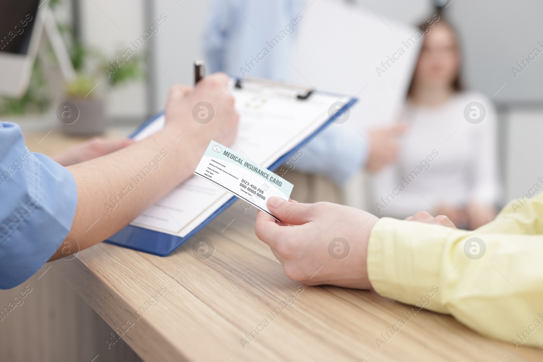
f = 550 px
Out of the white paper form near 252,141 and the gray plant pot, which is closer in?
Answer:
The white paper form is the nearer one.
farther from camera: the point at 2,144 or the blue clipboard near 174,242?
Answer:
That's the blue clipboard near 174,242.
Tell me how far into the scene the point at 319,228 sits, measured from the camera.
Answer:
About 47.7 cm.
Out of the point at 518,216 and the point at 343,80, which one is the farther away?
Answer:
The more distant is the point at 343,80.
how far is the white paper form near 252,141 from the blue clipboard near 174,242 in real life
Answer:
Looks like 15.9 cm.
